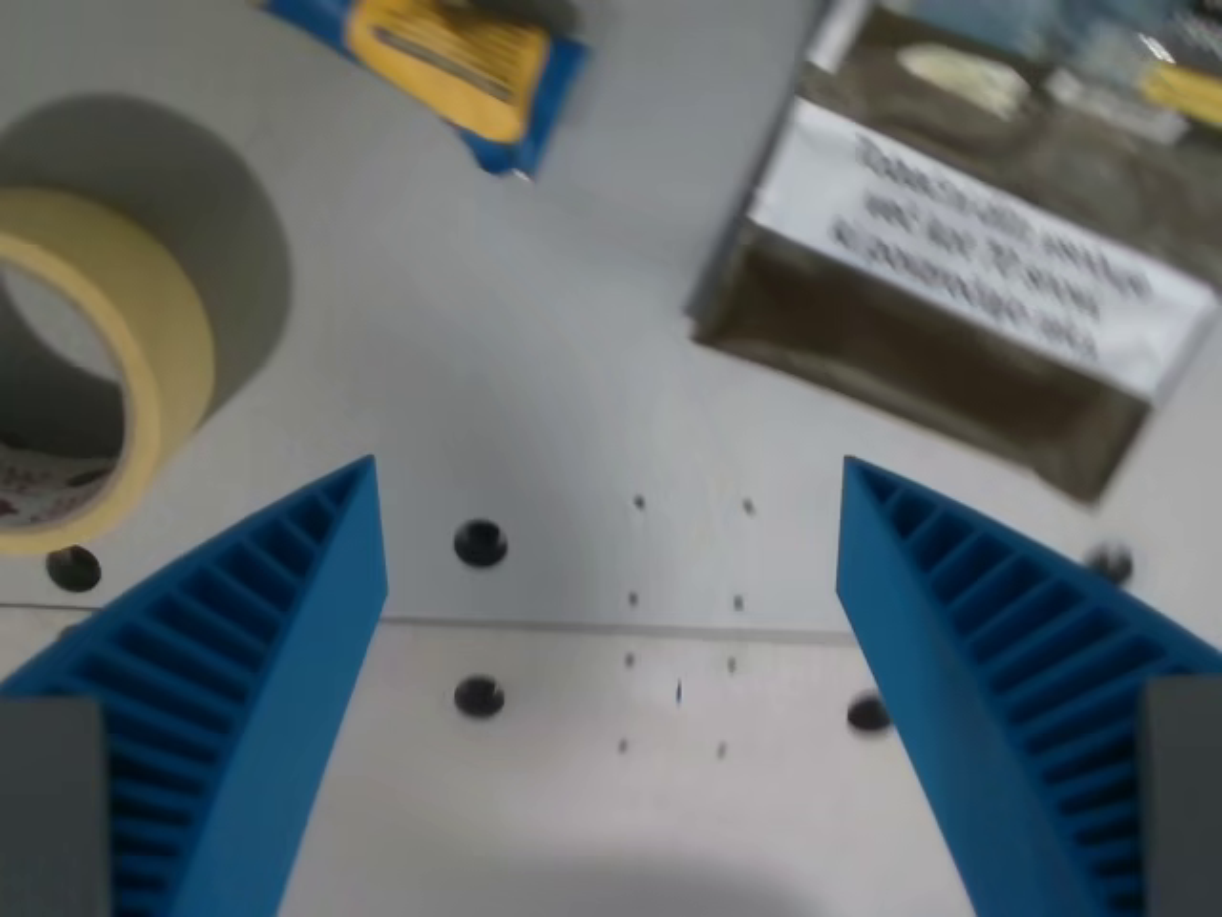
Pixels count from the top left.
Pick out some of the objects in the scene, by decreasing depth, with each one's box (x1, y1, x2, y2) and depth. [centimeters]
brown package with label: [695, 11, 1222, 501]; 34.4 cm
beige masking tape roll: [0, 189, 214, 554]; 31.8 cm
blue yellow snack wrapper: [260, 0, 588, 176]; 29.9 cm

